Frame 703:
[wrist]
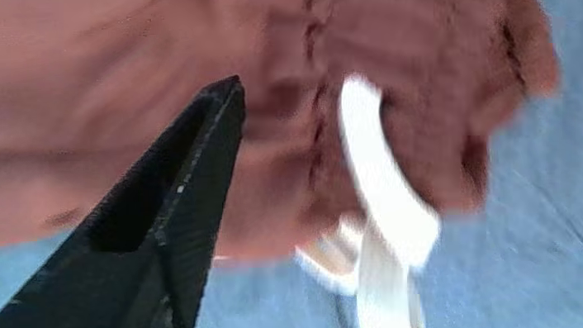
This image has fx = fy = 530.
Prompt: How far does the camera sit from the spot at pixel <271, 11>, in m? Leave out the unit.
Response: 0.172

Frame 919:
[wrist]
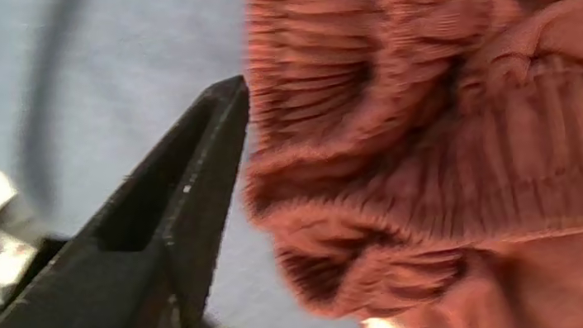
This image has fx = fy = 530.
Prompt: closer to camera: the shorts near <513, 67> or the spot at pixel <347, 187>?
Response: shorts near <513, 67>

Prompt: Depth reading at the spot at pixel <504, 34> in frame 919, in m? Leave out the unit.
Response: 0.122

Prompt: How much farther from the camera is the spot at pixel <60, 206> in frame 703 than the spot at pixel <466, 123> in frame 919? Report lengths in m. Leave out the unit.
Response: 0.076

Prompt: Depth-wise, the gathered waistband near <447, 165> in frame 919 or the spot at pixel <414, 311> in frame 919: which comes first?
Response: gathered waistband near <447, 165> in frame 919

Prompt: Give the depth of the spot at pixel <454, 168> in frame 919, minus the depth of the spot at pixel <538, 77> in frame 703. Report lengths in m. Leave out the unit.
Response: -0.038

